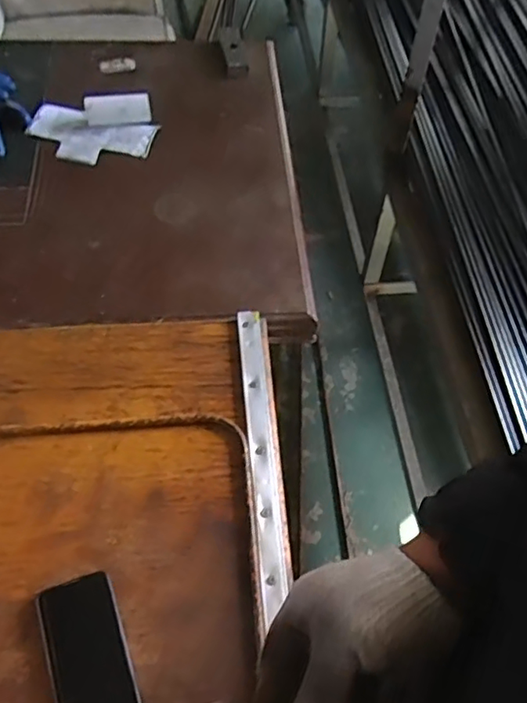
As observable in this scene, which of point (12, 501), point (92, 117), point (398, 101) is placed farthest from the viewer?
point (398, 101)

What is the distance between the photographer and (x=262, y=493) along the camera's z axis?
26.01 inches

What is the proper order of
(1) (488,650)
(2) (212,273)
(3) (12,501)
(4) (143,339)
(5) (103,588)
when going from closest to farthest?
(1) (488,650)
(5) (103,588)
(3) (12,501)
(4) (143,339)
(2) (212,273)

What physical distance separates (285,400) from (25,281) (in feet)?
2.951

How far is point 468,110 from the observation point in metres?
1.486

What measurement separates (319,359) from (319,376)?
6.0 centimetres

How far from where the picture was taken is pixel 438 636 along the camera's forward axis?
34.4cm

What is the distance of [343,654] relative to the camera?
339 mm

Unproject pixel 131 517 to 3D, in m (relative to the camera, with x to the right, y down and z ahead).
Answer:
(-0.148, 0.187, 0.655)

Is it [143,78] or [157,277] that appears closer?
[157,277]

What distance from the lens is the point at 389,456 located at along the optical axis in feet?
5.016

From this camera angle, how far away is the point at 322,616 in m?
0.355

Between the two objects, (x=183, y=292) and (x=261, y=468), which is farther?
(x=183, y=292)

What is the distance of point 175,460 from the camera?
69.7 cm

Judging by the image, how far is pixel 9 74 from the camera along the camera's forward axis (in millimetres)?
1141

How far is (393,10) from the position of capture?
5.968 ft

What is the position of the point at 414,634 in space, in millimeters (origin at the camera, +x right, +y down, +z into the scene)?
(92, 173, 341)

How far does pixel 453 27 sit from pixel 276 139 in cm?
91.2

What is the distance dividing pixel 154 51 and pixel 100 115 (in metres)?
0.273

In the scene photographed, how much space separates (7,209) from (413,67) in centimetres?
89.6

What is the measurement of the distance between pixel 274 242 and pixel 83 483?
0.460 m

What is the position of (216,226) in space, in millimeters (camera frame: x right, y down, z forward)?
(-71, -188, 949)
